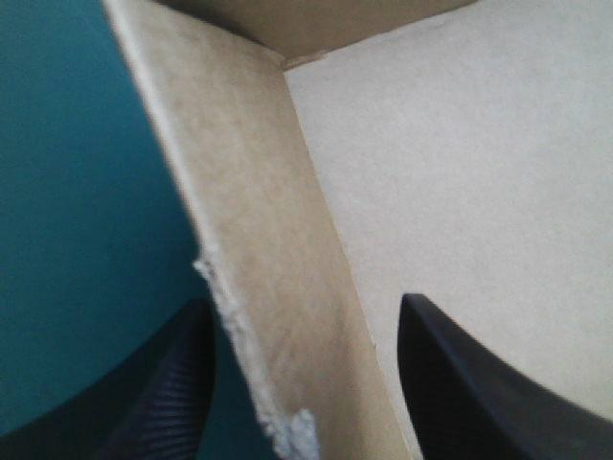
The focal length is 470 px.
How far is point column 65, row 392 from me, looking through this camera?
Approximately 191 mm.
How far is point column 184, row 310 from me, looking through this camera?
Approximately 107 mm.
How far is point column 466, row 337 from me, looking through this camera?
Approximately 94 mm.
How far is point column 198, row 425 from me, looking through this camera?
Approximately 104 mm.
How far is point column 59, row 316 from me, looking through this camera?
Approximately 186 mm.
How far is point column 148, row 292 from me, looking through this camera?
Approximately 185 mm.
